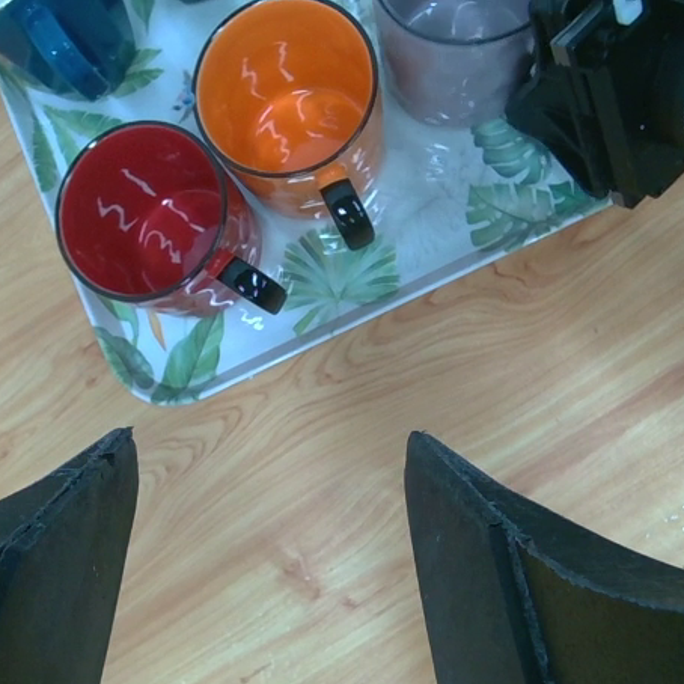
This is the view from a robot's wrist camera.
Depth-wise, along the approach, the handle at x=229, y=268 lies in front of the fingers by 148 mm.
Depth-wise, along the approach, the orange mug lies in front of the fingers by 259 mm.
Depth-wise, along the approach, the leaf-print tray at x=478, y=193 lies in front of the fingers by 222 mm.
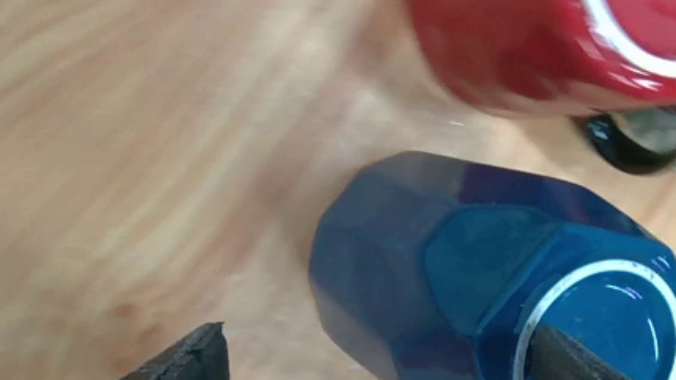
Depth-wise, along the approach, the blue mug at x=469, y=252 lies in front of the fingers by 24 mm.
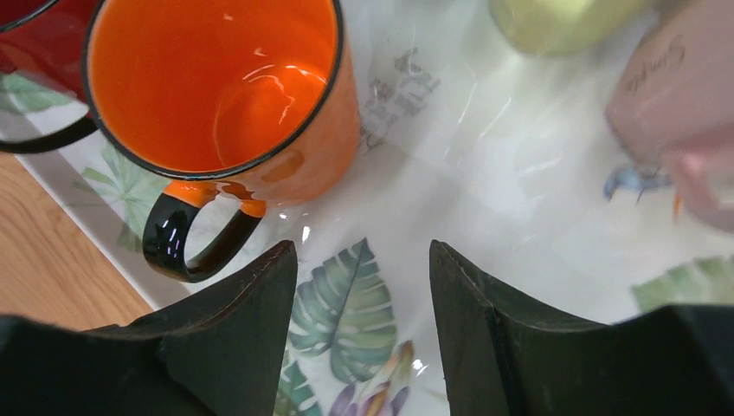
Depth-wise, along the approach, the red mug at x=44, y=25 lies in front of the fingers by 50 mm.
